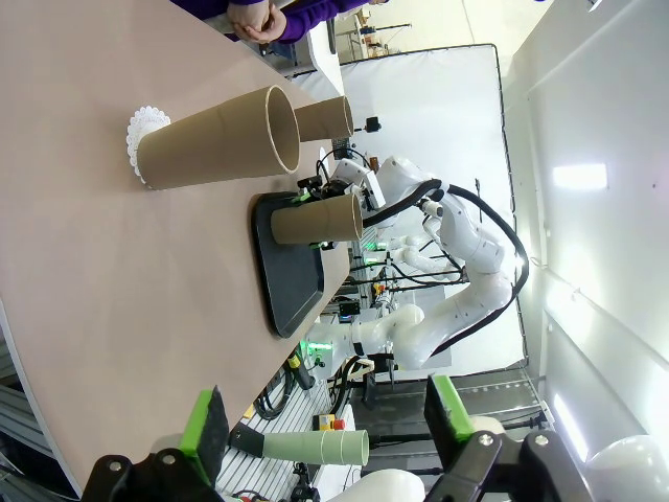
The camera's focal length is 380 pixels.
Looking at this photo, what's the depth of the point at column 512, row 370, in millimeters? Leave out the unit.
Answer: 3888
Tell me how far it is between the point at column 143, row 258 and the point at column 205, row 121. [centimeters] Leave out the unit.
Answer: 15.3
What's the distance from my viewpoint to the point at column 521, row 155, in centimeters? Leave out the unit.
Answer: 381.6
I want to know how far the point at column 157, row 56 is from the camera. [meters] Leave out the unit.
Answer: 0.387
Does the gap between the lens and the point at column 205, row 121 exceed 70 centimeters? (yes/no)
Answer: no
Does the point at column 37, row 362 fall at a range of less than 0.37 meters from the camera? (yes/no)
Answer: yes
